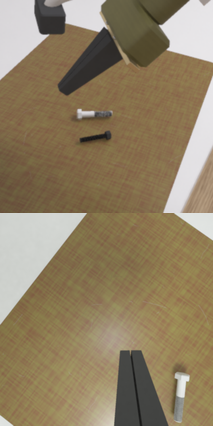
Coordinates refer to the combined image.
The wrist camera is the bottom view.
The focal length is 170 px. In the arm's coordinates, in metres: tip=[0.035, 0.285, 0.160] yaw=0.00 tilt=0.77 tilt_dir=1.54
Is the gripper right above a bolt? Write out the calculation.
Bolt: at (180, 395)
Spot straight below the gripper: (117, 341)
Error right in the image ≈ 0.074 m
Error up in the image ≈ -0.066 m
Image right, in the arm's axes = (cos(yaw), sin(yaw)) = (cos(0.00), sin(0.00)) = (1.000, 0.000)
Image up, in the arm's axes = (-sin(yaw), cos(yaw)) = (0.000, 1.000)
Move = error right * image right + error up * image up = 0.074 * (1.000, 0.000) + (-0.066) * (0.000, 1.000) = (0.074, -0.066) m
Goal = tip + move = (0.035, 0.285) + (0.074, -0.066) = (0.109, 0.219) m
Length of the move = sqrt(0.074^2 + (-0.066)^2) = 0.099 m
Lined up (within 0.02 m)? 0.099 >= 0.02, so no
